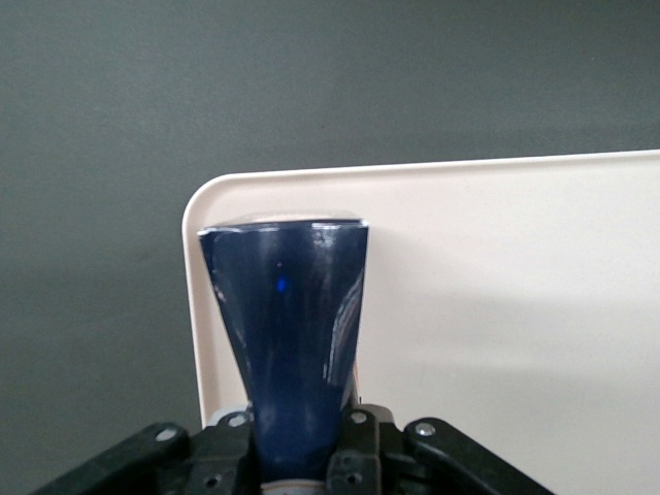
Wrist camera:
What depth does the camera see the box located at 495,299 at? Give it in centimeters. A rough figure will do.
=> 26 centimeters
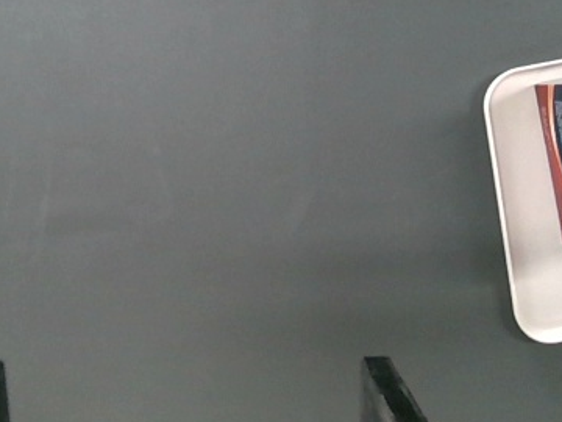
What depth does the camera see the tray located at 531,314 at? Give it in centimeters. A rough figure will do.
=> 62 centimeters
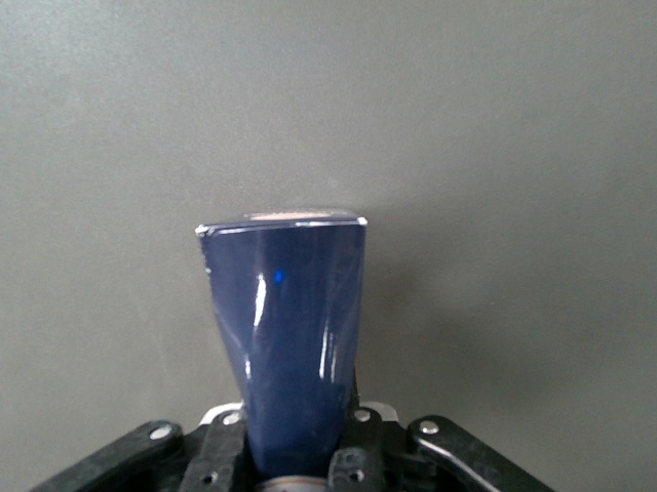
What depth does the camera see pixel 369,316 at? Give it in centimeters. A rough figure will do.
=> 24 centimeters
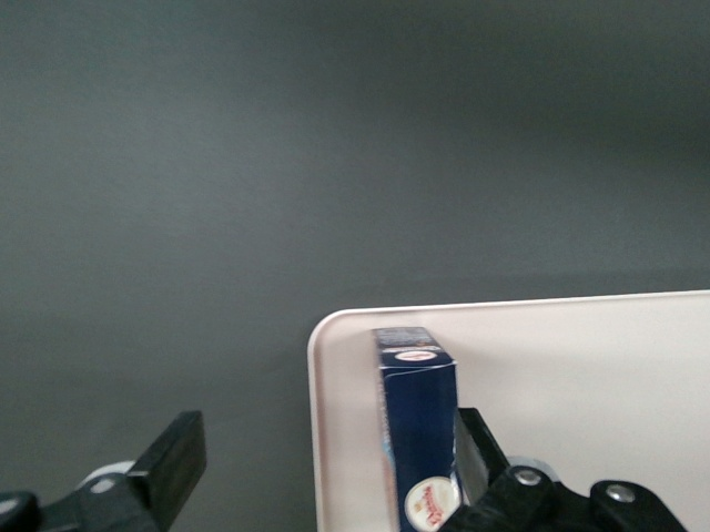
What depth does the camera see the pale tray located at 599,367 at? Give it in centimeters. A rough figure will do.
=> 37 centimeters
